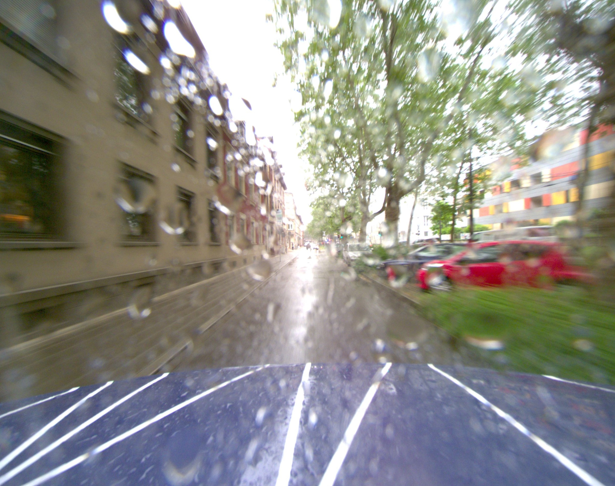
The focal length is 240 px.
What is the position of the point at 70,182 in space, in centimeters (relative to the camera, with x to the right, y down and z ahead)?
(-450, -114, 455)

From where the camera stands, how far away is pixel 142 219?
6648mm

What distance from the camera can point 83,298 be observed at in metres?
4.65

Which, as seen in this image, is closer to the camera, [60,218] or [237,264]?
[60,218]

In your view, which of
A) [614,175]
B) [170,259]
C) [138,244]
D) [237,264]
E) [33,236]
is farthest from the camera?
[237,264]

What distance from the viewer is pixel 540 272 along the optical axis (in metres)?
5.19

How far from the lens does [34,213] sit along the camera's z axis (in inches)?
165

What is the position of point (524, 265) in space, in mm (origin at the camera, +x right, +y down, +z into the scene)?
(4895, 509, 5337)

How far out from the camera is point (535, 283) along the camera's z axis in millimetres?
5217

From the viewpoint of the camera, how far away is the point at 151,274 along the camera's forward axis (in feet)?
21.7

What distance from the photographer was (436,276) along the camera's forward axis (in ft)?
21.0

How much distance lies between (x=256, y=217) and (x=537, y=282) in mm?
17226

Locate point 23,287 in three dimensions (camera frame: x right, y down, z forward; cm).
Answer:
(-440, 68, 371)

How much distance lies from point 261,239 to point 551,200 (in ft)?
107

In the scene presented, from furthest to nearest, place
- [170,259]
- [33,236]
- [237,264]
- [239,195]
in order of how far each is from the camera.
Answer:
[239,195]
[237,264]
[170,259]
[33,236]

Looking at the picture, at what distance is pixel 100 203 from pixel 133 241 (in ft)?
4.71

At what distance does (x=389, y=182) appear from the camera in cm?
1116

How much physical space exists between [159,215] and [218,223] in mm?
4434

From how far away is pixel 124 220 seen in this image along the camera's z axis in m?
6.13

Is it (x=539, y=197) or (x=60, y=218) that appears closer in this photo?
(x=60, y=218)

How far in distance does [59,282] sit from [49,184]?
1757mm

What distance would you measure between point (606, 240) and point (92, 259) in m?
8.60

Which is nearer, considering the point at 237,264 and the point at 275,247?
the point at 237,264
